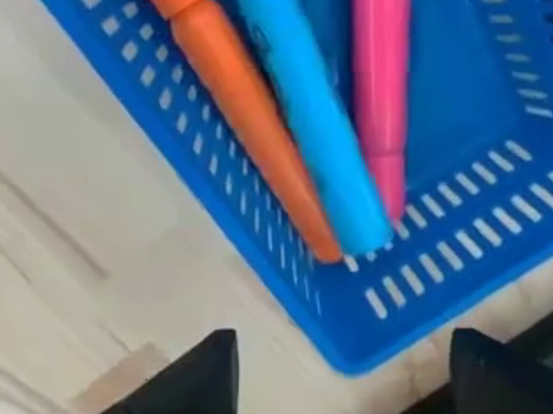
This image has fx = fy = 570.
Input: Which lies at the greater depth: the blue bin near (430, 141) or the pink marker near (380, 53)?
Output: the blue bin
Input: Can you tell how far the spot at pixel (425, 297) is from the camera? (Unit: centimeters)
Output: 17.8 cm
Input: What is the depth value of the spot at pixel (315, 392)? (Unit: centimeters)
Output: 24.7 cm
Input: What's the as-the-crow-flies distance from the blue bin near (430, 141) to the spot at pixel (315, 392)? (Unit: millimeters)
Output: 120 mm
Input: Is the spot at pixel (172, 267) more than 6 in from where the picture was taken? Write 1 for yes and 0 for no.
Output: 1
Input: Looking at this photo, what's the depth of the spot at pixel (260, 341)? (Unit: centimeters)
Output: 23.2 cm
